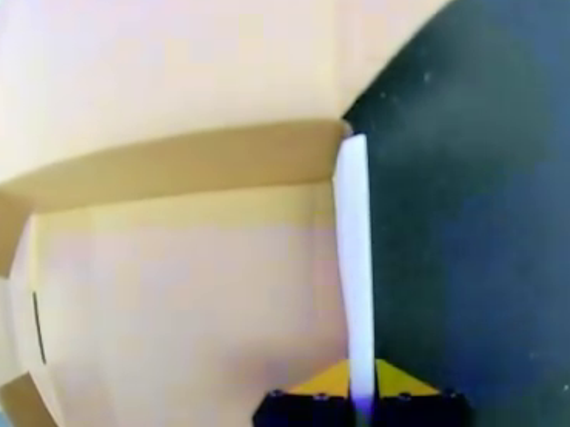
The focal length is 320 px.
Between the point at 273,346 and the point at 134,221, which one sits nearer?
the point at 273,346

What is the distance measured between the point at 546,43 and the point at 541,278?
112 millimetres

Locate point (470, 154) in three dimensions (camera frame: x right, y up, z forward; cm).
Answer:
(6.8, 2.3, 10.4)

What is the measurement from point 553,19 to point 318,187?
153 millimetres

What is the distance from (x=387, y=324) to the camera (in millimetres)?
104

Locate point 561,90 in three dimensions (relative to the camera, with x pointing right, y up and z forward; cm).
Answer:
(11.7, 6.0, 9.6)

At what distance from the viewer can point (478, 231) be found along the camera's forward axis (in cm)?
10.0

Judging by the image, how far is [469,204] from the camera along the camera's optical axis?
10.2cm

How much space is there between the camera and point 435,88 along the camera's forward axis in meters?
0.111

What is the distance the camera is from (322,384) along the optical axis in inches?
3.15

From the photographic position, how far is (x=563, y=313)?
0.280ft

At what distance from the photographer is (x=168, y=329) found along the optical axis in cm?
12.3

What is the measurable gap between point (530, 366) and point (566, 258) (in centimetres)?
4.6

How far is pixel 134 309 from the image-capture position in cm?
12.9

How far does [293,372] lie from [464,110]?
0.394 ft

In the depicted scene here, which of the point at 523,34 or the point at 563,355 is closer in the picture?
the point at 563,355
